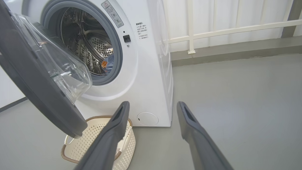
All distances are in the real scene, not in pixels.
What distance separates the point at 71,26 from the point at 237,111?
2.960ft

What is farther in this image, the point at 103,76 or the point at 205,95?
the point at 205,95

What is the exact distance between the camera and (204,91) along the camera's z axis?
75.5 centimetres

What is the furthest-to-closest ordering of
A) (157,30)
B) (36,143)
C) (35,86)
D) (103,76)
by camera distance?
(36,143)
(103,76)
(157,30)
(35,86)

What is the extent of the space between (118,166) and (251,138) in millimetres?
497

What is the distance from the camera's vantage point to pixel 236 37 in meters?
1.03

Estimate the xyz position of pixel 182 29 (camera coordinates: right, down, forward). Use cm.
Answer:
(26.8, -47.2, 100.9)

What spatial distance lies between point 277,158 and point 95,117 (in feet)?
2.35

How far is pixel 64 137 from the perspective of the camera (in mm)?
687

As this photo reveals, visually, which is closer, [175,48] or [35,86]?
[35,86]

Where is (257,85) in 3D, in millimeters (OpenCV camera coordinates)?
(623, 0, 690)

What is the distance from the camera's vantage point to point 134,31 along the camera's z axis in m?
0.34

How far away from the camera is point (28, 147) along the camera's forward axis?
0.69 meters

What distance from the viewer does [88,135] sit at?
57.7cm

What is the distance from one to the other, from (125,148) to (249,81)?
80.9 cm

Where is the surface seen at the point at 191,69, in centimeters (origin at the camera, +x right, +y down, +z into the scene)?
(34.5, -13.3, 102.4)

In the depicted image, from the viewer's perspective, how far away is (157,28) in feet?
1.28

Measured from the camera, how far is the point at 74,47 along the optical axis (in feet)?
2.06

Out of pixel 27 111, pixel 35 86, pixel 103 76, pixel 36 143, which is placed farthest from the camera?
pixel 27 111

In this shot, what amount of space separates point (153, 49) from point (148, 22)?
0.07 metres

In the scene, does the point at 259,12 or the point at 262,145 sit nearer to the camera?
the point at 262,145

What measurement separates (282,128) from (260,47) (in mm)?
752

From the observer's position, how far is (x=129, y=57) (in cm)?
41.5
